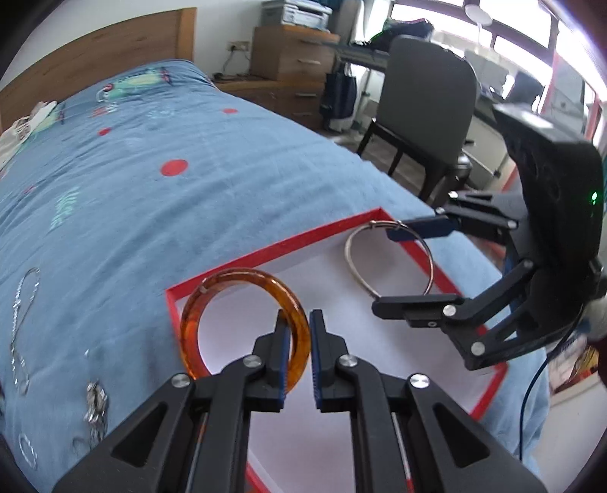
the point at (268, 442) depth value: 120 millimeters
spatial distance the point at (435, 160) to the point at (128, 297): 940 millimeters
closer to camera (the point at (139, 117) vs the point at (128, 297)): The point at (128, 297)
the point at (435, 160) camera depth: 712 millimeters
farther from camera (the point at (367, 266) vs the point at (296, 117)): The point at (296, 117)
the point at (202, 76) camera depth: 851 millimeters
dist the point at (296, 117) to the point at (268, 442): 1784 millimeters
